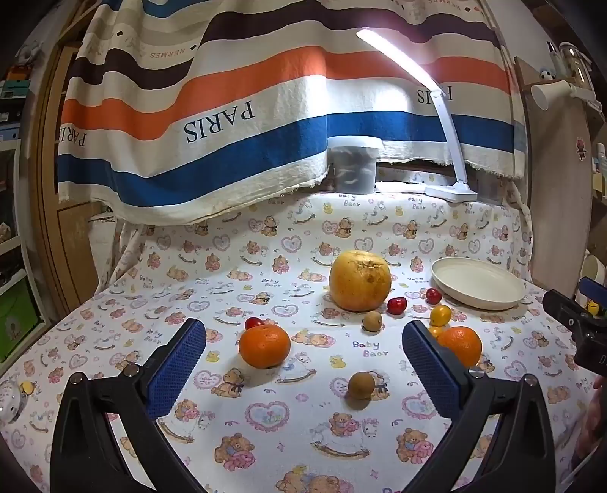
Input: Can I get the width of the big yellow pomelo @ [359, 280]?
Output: Somewhere near 8.2 cm.
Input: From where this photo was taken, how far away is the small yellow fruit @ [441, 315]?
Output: Depth: 24.6 cm.
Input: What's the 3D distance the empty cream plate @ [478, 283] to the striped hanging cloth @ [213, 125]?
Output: That's roughly 54.6 cm.
